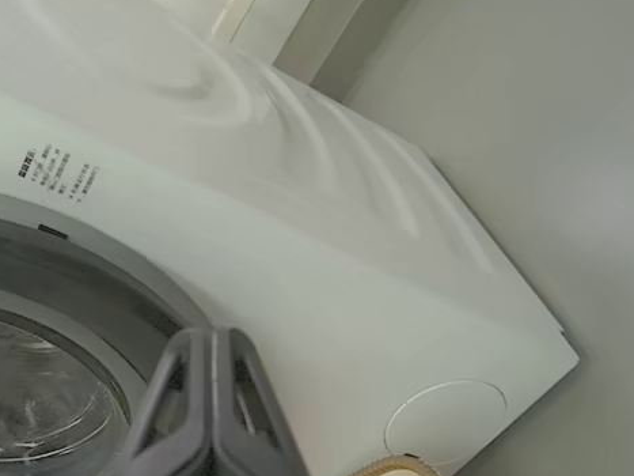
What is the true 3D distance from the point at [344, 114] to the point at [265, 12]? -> 56.7 cm.
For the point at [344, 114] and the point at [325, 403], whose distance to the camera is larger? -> The point at [344, 114].
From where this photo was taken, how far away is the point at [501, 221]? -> 77.3 cm.
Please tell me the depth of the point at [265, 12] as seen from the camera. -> 125.0 cm.
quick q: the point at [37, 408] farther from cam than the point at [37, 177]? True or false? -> True.
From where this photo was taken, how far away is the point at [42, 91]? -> 39.6 cm.
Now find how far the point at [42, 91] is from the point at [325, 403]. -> 33.0 cm.
